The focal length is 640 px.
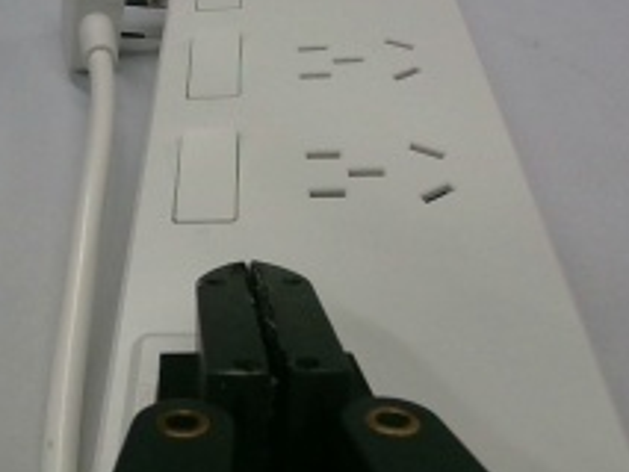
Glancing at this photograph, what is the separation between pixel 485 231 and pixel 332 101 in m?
0.052

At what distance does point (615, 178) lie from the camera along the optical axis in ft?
0.619

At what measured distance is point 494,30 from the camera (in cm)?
23.7

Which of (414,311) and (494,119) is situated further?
(494,119)

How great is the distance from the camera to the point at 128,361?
4.31 inches

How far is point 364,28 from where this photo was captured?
18.9 cm

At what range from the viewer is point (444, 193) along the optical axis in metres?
0.145

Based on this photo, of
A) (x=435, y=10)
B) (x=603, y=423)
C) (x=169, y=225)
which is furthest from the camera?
(x=435, y=10)

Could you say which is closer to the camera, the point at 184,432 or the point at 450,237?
the point at 184,432

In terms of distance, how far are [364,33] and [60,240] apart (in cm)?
10.1

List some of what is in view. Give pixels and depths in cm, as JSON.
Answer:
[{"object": "power strip", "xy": [364, 113], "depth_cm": 16.2}]

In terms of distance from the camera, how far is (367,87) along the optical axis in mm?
170

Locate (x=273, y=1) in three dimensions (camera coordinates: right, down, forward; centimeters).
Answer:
(-1.3, -7.0, 19.9)

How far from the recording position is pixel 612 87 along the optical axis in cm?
21.7

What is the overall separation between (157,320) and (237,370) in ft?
0.155

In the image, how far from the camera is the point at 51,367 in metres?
0.126

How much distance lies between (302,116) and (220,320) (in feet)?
0.282

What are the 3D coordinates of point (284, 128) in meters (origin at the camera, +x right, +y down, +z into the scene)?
(-0.008, -0.026, 0.158)
